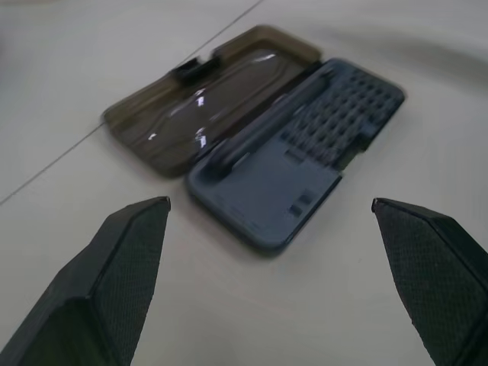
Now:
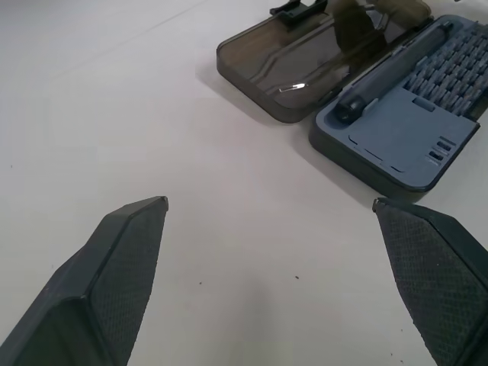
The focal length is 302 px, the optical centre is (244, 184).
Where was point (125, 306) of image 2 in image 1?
on the gripper
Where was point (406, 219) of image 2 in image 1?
on the gripper
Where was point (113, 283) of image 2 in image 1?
on the gripper
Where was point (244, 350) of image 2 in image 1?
out of view
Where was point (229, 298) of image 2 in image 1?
out of view
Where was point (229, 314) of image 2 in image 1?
out of view
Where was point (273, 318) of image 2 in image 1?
out of view
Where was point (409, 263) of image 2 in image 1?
on the gripper
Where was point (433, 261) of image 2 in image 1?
on the gripper
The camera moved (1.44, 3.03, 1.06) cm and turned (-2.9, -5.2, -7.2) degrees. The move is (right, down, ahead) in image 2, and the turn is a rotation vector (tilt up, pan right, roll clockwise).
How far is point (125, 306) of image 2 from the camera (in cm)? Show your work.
Same point in image 1: it moves with the camera, so can't triangulate
Depth by eye: about 6.8 cm
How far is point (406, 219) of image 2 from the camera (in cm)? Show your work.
Same point in image 1: it moves with the camera, so can't triangulate
Depth by eye: about 8.3 cm
